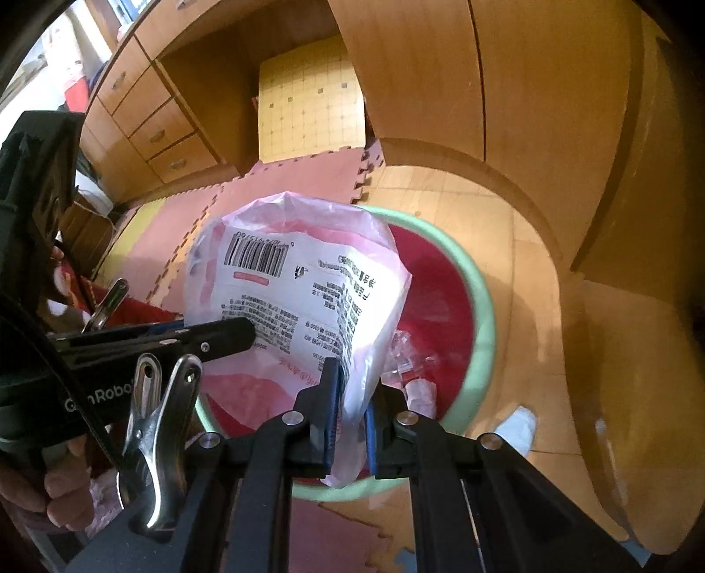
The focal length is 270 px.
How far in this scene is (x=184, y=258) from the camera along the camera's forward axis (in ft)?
2.416

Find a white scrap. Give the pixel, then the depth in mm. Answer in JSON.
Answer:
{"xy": [518, 426], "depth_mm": 283}

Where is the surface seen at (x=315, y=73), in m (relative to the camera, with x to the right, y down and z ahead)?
(-0.127, -0.734, 0.656)

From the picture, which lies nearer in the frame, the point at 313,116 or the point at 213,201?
the point at 313,116

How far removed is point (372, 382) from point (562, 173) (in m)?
0.336

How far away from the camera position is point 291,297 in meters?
0.135

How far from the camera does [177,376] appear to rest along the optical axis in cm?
6.7

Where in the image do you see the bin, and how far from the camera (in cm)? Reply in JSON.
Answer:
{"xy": [483, 318], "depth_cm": 14.4}

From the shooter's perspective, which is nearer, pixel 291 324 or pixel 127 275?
pixel 291 324

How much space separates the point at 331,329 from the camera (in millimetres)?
126

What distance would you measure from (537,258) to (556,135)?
0.252 meters

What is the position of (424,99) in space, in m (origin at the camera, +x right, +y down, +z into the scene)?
(0.133, -0.372, 0.396)

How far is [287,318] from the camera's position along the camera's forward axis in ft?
0.448

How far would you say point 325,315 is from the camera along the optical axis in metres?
0.127

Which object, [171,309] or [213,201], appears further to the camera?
[213,201]

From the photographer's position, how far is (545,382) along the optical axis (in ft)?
1.028

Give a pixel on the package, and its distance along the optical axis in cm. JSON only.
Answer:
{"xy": [300, 287], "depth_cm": 13.3}

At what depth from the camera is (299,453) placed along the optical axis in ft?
0.214

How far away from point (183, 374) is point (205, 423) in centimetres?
14.2

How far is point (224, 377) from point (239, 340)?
1.20 inches
